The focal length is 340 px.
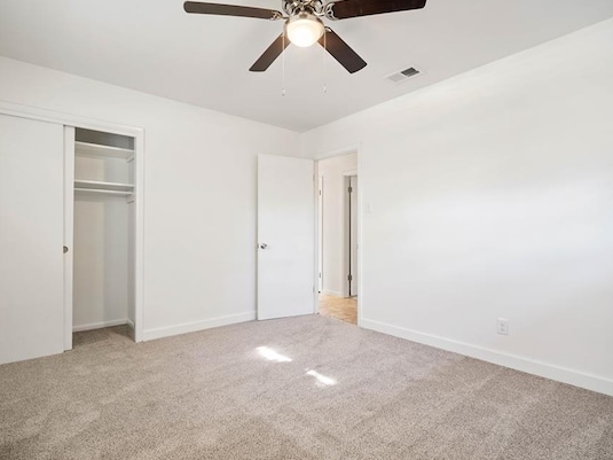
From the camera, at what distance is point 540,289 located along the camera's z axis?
256cm

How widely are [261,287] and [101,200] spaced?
2.02 meters

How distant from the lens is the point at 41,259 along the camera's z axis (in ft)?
8.93

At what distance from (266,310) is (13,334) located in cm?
235

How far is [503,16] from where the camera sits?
220 cm

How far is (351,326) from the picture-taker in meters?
3.81

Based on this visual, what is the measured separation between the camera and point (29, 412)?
189 centimetres

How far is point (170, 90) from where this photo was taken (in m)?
3.18

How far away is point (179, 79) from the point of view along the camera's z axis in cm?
297

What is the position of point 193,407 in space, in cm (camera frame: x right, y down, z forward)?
(-68, 106, 199)

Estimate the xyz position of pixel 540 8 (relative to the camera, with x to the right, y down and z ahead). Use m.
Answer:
(1.42, -1.35, 2.13)

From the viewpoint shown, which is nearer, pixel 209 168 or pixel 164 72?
pixel 164 72

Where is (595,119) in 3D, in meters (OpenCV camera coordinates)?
(1.92, -0.74, 2.36)

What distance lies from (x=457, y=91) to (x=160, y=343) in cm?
353

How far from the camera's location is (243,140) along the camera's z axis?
13.1 feet

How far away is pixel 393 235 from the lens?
351cm

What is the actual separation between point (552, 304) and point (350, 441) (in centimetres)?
181

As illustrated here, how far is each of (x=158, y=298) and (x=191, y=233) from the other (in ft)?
2.42

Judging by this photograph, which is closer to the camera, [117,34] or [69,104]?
[117,34]

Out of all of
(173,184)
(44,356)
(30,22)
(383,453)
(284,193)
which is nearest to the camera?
(383,453)

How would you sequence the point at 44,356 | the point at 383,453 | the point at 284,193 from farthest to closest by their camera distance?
the point at 284,193 → the point at 44,356 → the point at 383,453

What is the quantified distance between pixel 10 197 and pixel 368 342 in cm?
330

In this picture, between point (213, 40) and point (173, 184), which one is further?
point (173, 184)
